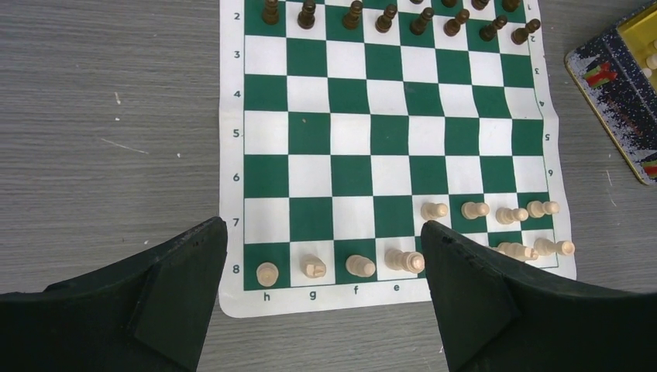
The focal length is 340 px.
- Verify: the spot at pixel x=553, y=41 has smaller depth from the camera than the spot at pixel x=80, y=218.
- nope
- What distance separates the spot at pixel x=180, y=94 from the camera? Roughly is fine.
- The distance between the lens and the spot at pixel x=180, y=94 is 0.28 m.
- If I'm looking through this camera, how far away is the spot at pixel x=271, y=313? Roughly is fine.
- The camera is separated from the spot at pixel x=271, y=313 by 0.27 m.
- Find the real distance, not the image one, between the spot at pixel x=448, y=273 and the spot at pixel x=594, y=201. Roughly is fine.
- The spot at pixel x=448, y=273 and the spot at pixel x=594, y=201 are 0.33 m apart.
- As seen in the photo, which lies farther from the camera: the spot at pixel x=448, y=273 or the spot at pixel x=356, y=289?
- Of the spot at pixel x=448, y=273 and the spot at pixel x=356, y=289, the one farther from the camera is the spot at pixel x=356, y=289.
- Estimate how far from the lens the spot at pixel x=594, y=201 is. Roughly is fine.
- The distance from the camera to the spot at pixel x=594, y=201 is 0.34 m.
- dist the spot at pixel x=271, y=313 to the spot at pixel x=356, y=289? Roughly is fine.
- From the spot at pixel x=271, y=313 to the spot at pixel x=356, y=289 it is 0.07 m.
